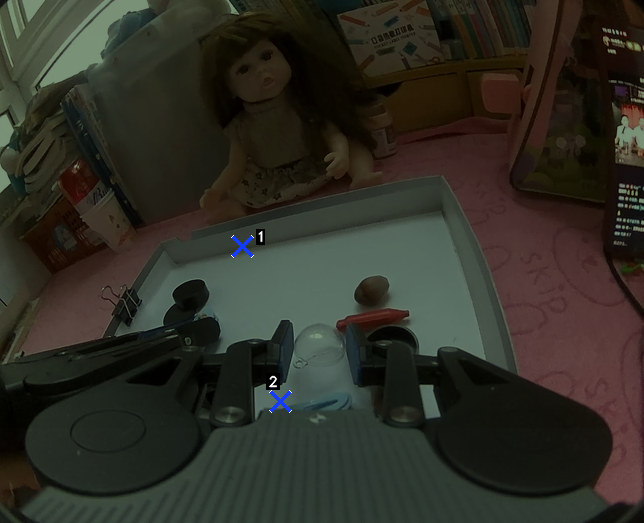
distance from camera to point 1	294 millimeters
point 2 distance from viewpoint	167 millimeters
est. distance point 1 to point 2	170 millimeters
